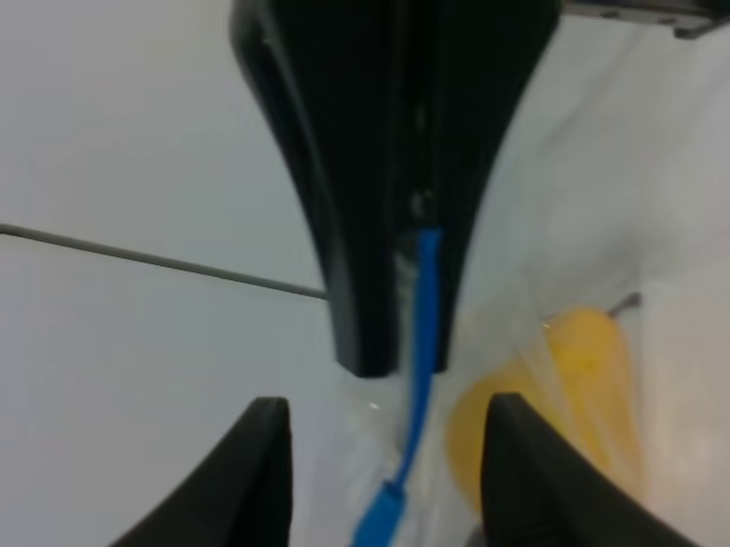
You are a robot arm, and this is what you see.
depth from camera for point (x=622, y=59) approximately 11.6 inches
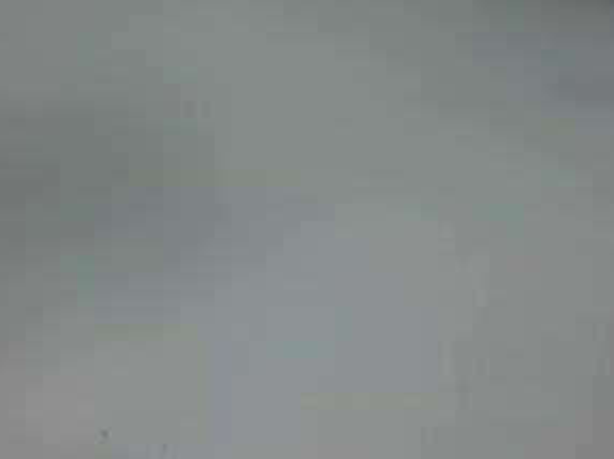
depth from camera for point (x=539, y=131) approximately 14.4 inches
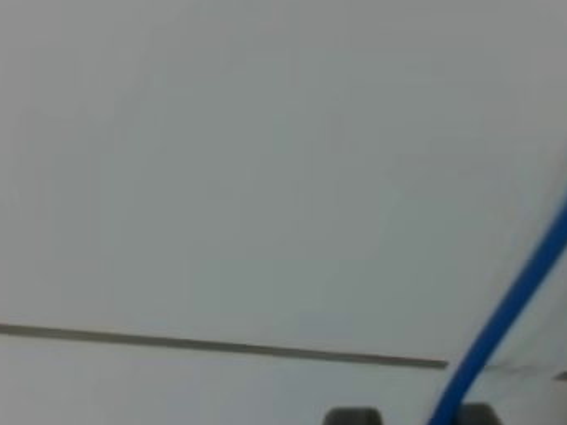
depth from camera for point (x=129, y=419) approximately 14.7 inches
